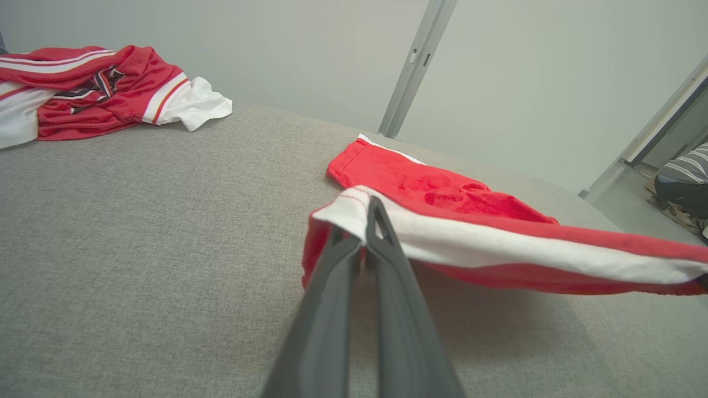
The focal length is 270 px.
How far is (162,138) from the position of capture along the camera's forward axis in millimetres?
280

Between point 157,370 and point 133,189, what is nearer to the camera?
point 157,370

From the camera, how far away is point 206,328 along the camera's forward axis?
164 mm

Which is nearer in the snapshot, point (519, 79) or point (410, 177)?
point (410, 177)

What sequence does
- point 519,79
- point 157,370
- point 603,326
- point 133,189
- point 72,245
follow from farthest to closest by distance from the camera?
point 519,79
point 603,326
point 133,189
point 72,245
point 157,370

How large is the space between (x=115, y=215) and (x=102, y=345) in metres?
0.096

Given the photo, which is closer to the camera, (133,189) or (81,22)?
(133,189)

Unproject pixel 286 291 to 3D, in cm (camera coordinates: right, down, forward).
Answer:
(-4.9, 7.5, 19.7)

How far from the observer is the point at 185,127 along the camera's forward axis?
1.007 ft

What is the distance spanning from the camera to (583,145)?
0.952m

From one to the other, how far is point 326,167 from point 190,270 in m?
0.185

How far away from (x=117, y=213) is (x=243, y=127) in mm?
182

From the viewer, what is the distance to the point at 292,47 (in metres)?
0.652

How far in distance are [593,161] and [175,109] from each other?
133.4 cm

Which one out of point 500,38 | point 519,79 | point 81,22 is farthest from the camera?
point 519,79

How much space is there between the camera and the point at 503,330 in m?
0.230

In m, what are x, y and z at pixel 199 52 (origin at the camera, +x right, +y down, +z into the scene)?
(-0.365, -0.328, 0.627)

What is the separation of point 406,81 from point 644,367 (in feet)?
2.316

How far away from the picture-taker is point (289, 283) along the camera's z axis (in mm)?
202

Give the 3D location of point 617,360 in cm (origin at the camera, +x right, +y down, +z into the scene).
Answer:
(25.8, 16.7, 24.4)

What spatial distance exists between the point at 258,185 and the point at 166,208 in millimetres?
79

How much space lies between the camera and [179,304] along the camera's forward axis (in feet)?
0.553

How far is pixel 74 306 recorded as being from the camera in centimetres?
14.8
